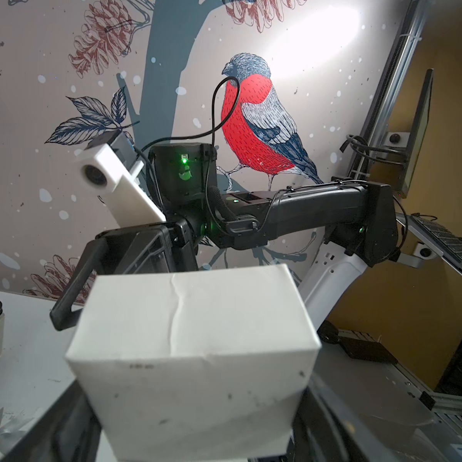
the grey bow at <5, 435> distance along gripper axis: 117 mm
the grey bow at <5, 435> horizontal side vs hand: Left
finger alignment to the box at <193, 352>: Left 1 mm; up 29 mm
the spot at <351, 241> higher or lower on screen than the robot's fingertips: Higher
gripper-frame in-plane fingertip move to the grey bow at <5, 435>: Left 238 mm; down 279 mm
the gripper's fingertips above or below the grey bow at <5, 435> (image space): Above
